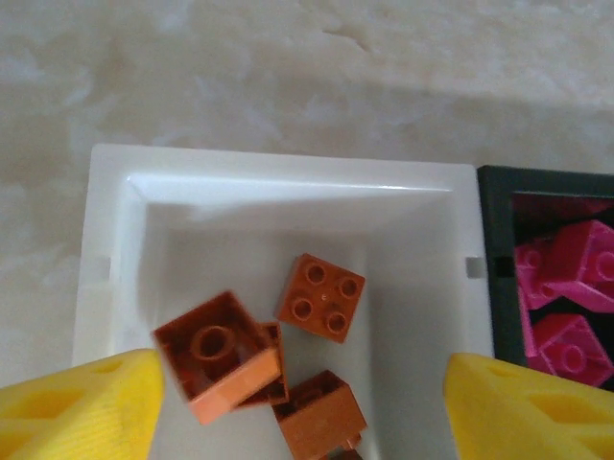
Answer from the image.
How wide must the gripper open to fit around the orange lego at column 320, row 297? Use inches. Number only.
1.3

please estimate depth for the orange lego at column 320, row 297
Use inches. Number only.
6.5

